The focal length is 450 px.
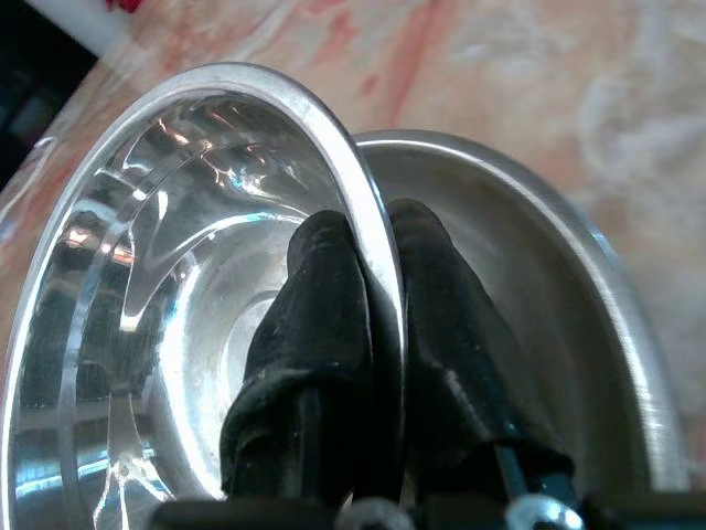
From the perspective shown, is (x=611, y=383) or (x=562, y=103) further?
(x=562, y=103)

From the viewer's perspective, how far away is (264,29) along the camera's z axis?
363 mm

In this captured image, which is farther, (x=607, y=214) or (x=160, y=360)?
(x=160, y=360)

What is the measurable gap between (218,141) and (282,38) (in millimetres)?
239

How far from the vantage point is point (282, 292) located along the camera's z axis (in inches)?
2.54

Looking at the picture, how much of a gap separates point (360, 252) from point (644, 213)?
0.10 metres

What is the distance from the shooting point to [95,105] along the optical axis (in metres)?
0.61

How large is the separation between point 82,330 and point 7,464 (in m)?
0.04

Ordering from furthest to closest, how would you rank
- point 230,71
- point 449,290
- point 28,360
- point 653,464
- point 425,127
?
point 425,127, point 28,360, point 230,71, point 653,464, point 449,290

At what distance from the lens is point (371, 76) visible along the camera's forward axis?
0.23 m

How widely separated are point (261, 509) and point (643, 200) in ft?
0.43

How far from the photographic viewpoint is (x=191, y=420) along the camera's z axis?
14.9 cm

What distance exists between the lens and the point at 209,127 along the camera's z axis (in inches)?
4.98

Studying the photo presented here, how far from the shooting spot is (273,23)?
0.36 meters

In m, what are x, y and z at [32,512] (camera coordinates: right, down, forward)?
(-0.097, 0.078, 0.134)

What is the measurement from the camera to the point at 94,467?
0.14 m

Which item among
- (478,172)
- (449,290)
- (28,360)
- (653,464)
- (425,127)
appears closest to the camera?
(449,290)

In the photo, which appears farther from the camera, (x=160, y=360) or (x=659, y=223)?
(x=160, y=360)

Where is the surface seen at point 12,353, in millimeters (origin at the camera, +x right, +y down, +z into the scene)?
(-114, 32, 147)

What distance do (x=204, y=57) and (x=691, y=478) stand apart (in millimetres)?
459

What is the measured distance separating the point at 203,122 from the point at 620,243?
0.405 ft

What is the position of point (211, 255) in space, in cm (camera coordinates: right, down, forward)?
(-4.9, -0.1, 15.5)

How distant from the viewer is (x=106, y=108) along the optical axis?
22.07 inches
